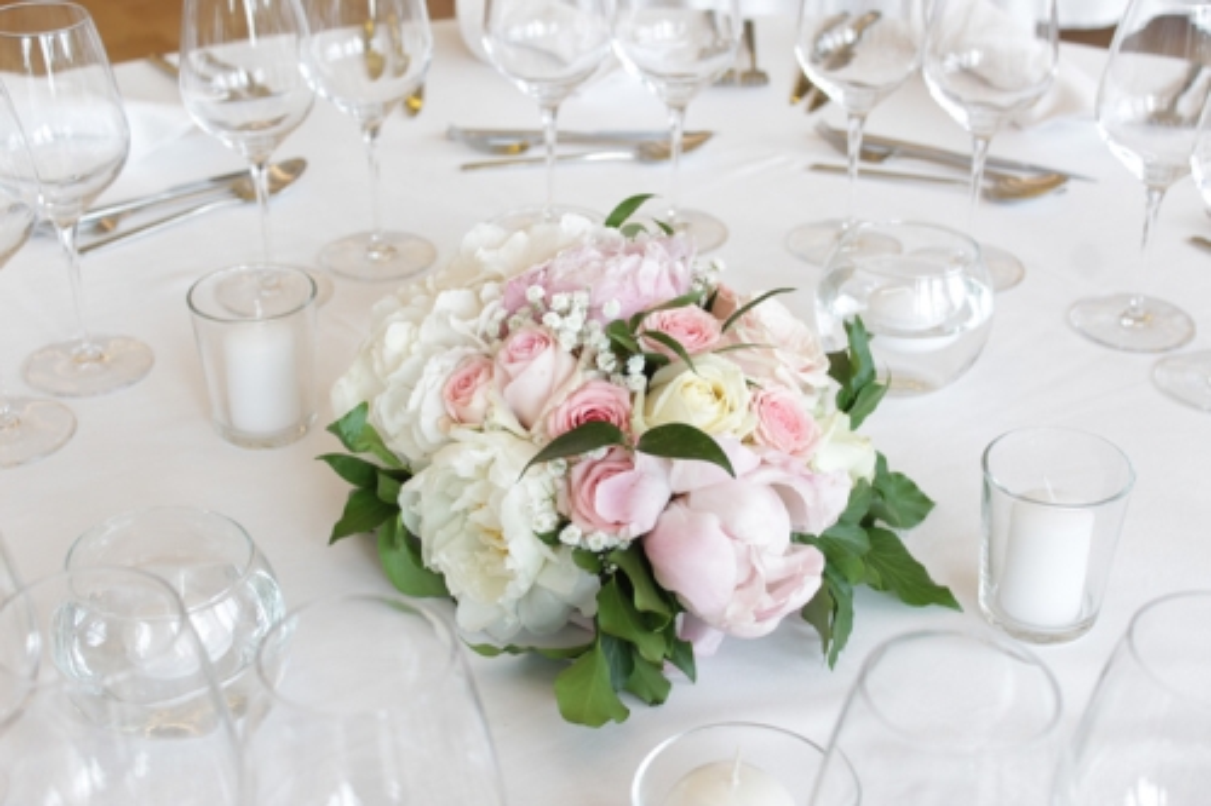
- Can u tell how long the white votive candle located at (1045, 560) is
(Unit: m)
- About 0.056m
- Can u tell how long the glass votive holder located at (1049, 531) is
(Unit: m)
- About 0.091m
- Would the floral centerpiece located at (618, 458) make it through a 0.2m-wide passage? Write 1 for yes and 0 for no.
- 0
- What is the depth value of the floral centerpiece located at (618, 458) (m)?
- About 0.900m
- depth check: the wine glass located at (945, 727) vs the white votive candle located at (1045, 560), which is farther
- The white votive candle
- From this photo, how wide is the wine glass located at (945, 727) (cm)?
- About 7.2cm
